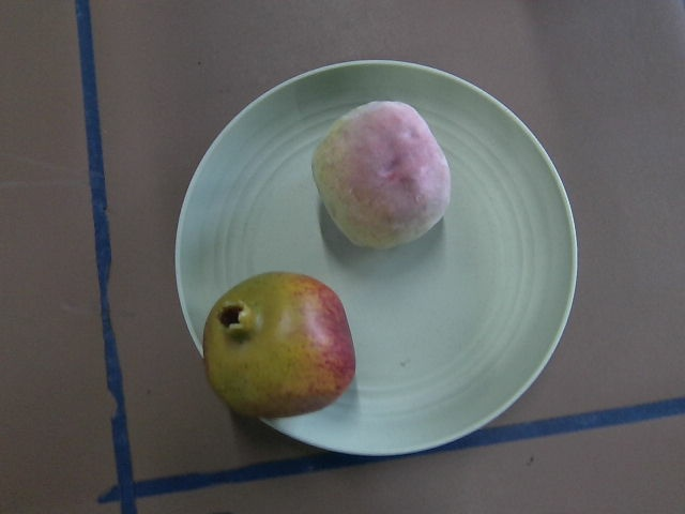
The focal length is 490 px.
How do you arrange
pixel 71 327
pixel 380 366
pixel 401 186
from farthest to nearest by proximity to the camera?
1. pixel 71 327
2. pixel 380 366
3. pixel 401 186

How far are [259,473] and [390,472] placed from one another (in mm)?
79

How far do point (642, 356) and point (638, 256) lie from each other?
0.198 feet

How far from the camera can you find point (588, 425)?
0.295 m

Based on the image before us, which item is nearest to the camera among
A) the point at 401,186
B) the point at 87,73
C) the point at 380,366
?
the point at 401,186

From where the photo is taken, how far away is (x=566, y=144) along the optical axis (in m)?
0.315

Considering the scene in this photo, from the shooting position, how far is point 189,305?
0.286 m

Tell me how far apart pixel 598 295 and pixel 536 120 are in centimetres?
11.6

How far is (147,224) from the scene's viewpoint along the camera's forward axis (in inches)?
12.64

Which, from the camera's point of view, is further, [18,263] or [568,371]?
[18,263]

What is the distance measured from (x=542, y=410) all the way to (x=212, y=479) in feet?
0.667

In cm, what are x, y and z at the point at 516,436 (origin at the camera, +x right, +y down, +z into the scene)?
(10.3, 10.8, 29.6)

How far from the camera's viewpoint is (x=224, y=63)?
0.332m

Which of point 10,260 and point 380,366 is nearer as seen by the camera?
point 380,366

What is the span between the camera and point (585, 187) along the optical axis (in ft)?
1.020

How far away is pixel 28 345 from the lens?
1.035ft

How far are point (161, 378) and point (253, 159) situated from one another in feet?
0.487

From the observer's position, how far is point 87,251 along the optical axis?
12.64 inches

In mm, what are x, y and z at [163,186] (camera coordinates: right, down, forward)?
(-118, -45, 324)

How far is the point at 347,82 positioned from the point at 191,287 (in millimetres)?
155

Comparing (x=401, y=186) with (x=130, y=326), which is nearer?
(x=401, y=186)

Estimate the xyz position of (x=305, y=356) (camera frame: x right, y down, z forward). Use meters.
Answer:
(-0.018, 0.046, 0.228)

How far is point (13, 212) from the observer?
1.072 ft
